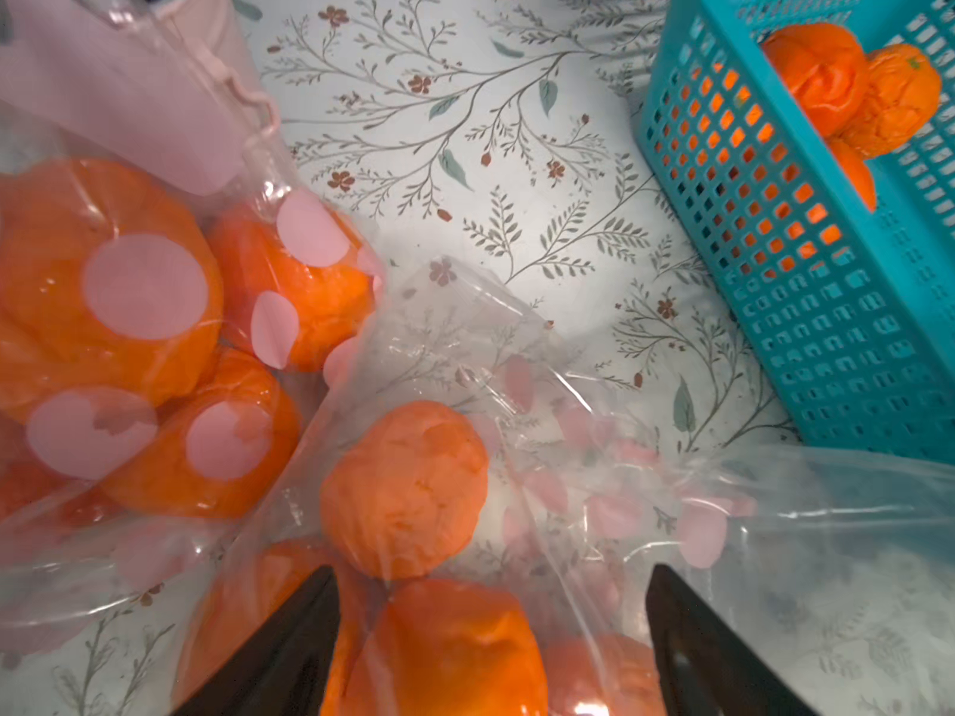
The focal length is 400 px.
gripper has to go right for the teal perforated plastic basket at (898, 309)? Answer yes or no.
yes
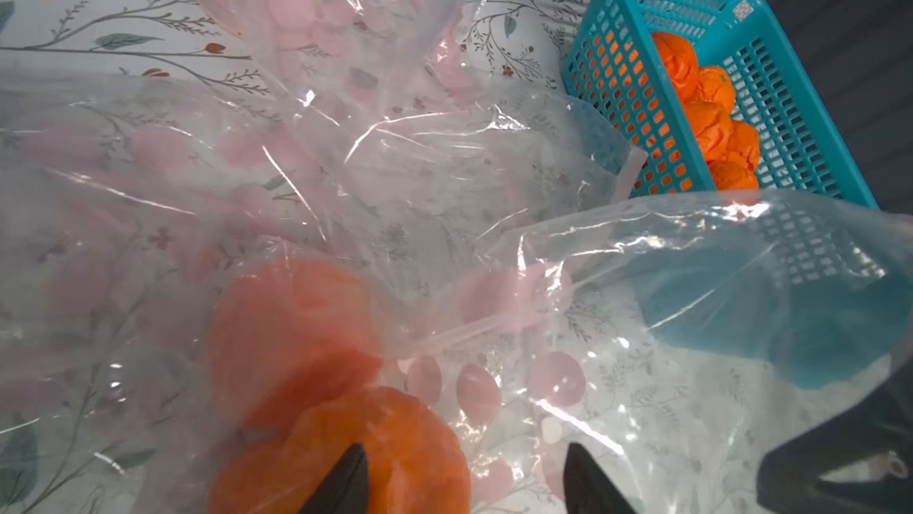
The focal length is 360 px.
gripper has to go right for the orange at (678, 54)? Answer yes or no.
yes
